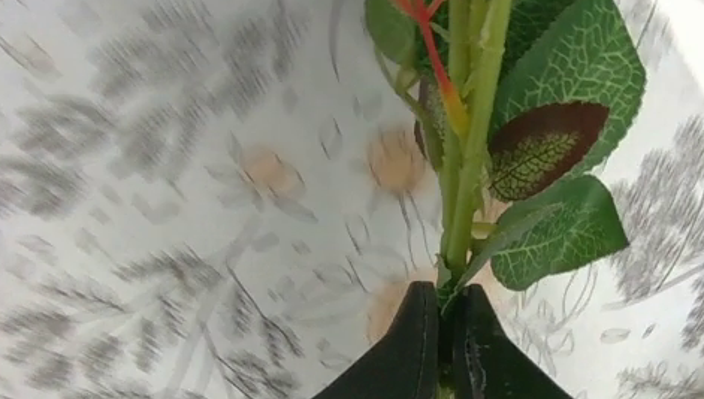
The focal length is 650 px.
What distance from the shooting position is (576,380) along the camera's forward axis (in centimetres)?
20.2

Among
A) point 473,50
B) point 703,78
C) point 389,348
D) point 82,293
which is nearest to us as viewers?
point 389,348

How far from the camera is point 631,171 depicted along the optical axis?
0.606 feet

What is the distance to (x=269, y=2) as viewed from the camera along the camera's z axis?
183 mm

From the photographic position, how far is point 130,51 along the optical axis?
7.46 inches

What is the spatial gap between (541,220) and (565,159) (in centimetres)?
1.5

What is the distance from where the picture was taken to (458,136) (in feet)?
0.414

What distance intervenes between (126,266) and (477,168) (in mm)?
123

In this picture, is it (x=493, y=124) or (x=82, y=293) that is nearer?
(x=493, y=124)

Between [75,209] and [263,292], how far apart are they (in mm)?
59

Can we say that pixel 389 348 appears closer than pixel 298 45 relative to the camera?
Yes

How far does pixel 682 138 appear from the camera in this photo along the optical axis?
0.181 metres

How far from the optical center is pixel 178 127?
0.193 metres

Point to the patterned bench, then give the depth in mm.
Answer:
[39,124], 196 mm

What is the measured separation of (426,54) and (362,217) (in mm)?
75

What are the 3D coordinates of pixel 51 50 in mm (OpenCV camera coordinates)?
(-80, -41, 191)

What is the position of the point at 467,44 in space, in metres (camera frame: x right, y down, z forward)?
(0.022, -0.030, 0.124)

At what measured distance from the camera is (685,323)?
0.194 metres
